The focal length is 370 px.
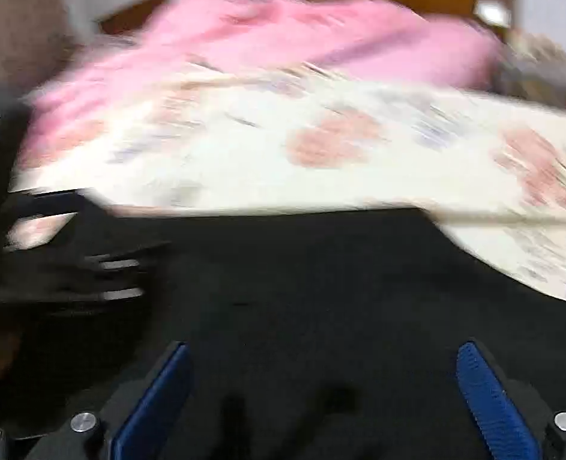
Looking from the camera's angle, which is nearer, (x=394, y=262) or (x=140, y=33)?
(x=394, y=262)

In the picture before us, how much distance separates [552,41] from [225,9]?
1.393 m

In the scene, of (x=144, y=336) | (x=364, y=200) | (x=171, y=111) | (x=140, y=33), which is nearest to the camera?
(x=144, y=336)

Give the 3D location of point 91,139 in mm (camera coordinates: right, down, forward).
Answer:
(-314, -148, 532)

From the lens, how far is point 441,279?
0.171 meters

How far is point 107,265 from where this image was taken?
18.8cm

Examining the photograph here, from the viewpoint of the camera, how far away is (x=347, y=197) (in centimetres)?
27.3

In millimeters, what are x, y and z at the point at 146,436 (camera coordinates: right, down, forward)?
(-34, 49, 75)

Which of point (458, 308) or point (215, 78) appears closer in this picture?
point (458, 308)

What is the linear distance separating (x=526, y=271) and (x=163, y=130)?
1.563ft

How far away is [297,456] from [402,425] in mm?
43

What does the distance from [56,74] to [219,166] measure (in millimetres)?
4322

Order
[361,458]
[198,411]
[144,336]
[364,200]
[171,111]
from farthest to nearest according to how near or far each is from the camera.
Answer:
[171,111]
[364,200]
[144,336]
[198,411]
[361,458]

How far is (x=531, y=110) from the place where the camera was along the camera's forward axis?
319 mm

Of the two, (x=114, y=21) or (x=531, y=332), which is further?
(x=114, y=21)

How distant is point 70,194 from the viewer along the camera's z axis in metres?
0.258

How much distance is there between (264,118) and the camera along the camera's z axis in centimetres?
42.1

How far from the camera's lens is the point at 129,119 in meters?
0.562

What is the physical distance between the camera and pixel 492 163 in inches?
10.47

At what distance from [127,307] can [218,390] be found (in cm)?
6.5

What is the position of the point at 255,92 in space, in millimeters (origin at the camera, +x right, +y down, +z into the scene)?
(-43, -197, 504)

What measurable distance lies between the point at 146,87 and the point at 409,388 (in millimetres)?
662

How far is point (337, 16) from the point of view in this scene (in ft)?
3.937
